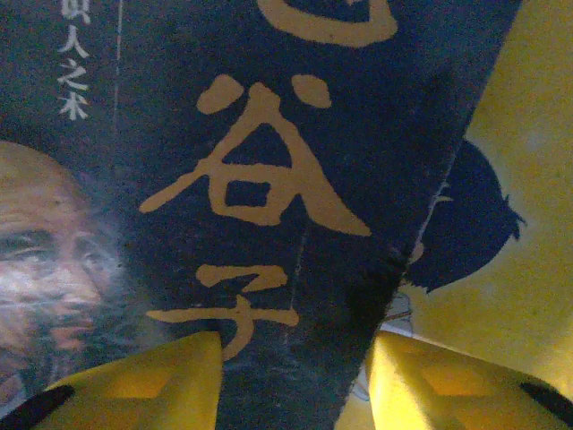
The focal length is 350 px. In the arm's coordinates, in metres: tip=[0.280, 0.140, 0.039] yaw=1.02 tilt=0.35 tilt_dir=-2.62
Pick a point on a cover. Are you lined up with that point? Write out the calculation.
Cover: at (269, 179)
Where the gripper would land: (293, 348)
Error right in the picture ≈ -0.002 m
Error up in the picture ≈ 0.047 m
Picture right, in the arm's axes = (cos(yaw), sin(yaw)) = (cos(1.02), sin(1.02)) = (0.523, 0.852)
Picture up, in the arm's axes = (-sin(yaw), cos(yaw)) = (-0.852, 0.523)
Move = error right × picture right + error up × picture up = -0.002 × (0.523, 0.852) + 0.047 × (-0.852, 0.523) = (-0.041, 0.023) m
Goal = tip + move = (0.280, 0.140) + (-0.041, 0.023) = (0.239, 0.163) m
Length of the move = √((-0.041)² + 0.023²) = 0.047 m
Lined up (within 0.02 m)? 0.047 ≥ 0.02, so no
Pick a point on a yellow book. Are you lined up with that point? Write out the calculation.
Yellow book: at (519, 179)
Where the gripper would land: (293, 348)
Error right in the picture ≈ 0.048 m
Error up in the picture ≈ 0.046 m
Picture right, in the arm's axes = (cos(yaw), sin(yaw)) = (cos(1.02), sin(1.02)) = (0.523, 0.852)
Picture up, in the arm's axes = (-sin(yaw), cos(yaw)) = (-0.852, 0.523)
Move = error right × picture right + error up × picture up = 0.048 × (0.523, 0.852) + 0.046 × (-0.852, 0.523) = (-0.014, 0.065) m
Goal = tip + move = (0.280, 0.140) + (-0.014, 0.065) = (0.266, 0.205) m
Length of the move = √((-0.014)² + 0.065²) = 0.066 m
Lined up (within 0.02 m)? 0.066 ≥ 0.02, so no
